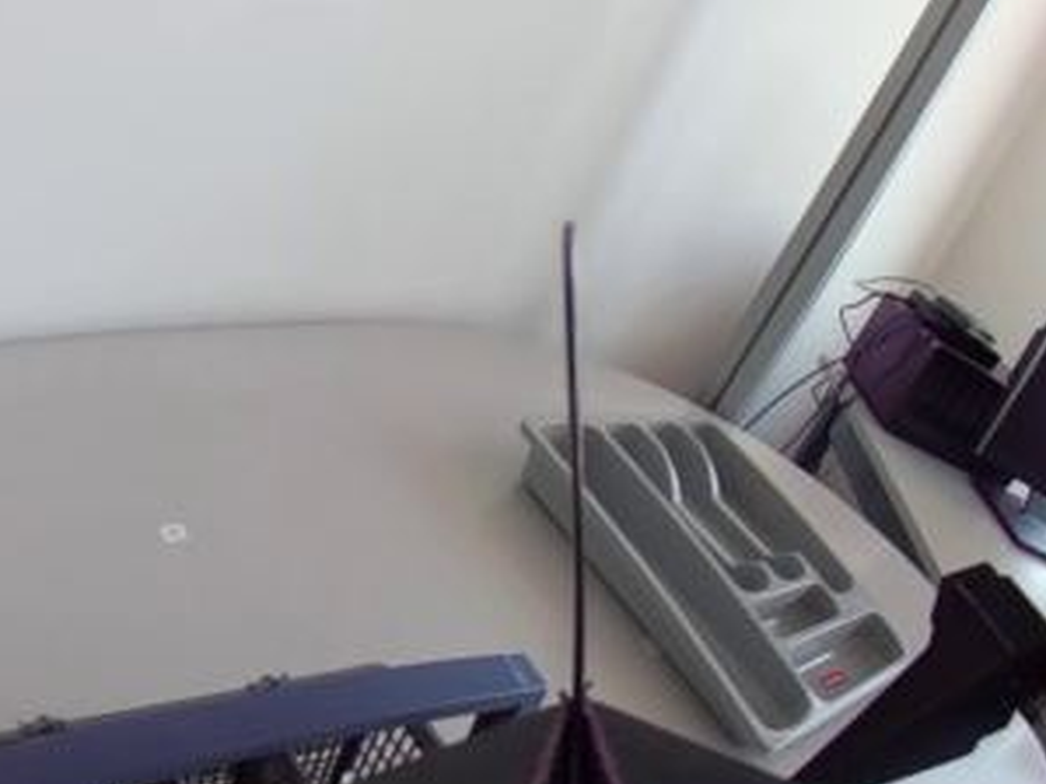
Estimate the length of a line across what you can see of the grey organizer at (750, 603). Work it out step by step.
Real size ≈ 33.9 cm
Opposite edges: (599, 424), (835, 705)
Size in pixels = √((835 − 599)² + (705 − 424)²) = 367 px
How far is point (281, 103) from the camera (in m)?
0.62
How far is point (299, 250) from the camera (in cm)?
74.7
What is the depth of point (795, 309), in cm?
99.7
